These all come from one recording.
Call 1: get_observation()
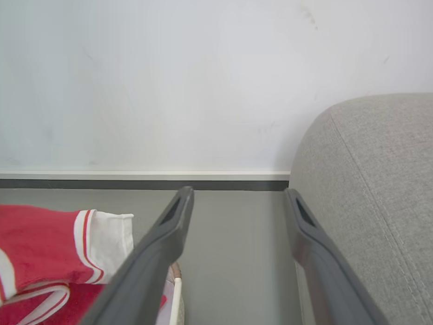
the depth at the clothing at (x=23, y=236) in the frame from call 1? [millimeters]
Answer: Around 229 mm.
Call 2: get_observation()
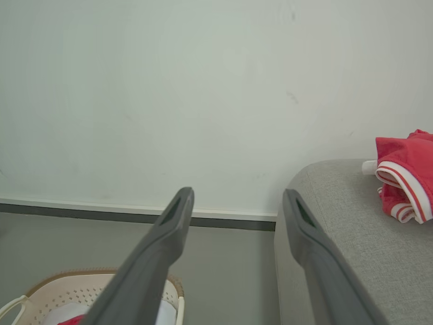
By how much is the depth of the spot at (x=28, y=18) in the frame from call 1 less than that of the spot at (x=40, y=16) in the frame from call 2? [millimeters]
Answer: 83 mm.
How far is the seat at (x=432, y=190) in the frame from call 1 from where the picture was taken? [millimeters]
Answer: Around 168 mm.
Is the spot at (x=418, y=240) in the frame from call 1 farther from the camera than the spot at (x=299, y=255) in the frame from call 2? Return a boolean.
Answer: True
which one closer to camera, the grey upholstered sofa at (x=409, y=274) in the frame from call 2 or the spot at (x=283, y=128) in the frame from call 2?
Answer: The grey upholstered sofa at (x=409, y=274) in the frame from call 2.
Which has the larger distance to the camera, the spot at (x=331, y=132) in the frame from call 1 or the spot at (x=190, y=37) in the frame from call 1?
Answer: The spot at (x=190, y=37) in the frame from call 1.
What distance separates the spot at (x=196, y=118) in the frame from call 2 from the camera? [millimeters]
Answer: Around 598 mm.
